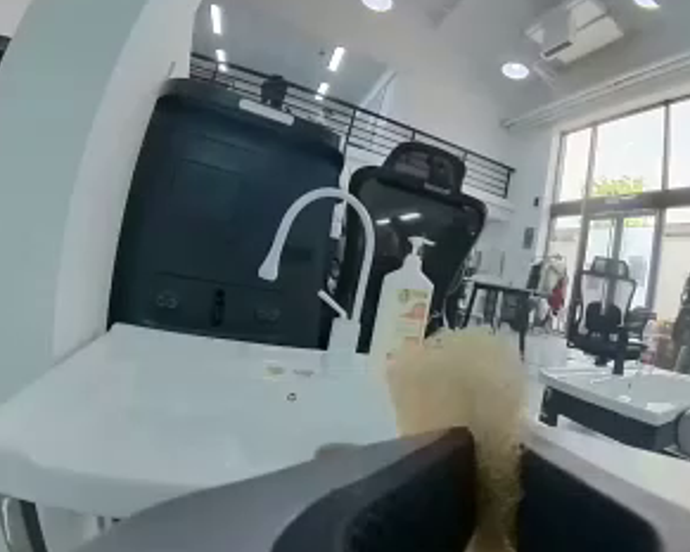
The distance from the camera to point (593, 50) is 425 centimeters.
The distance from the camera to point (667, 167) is 359 centimeters.
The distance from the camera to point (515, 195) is 640 centimeters.
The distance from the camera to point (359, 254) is 119 centimeters.
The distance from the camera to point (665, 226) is 361 centimeters.
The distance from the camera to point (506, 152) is 646 centimeters.
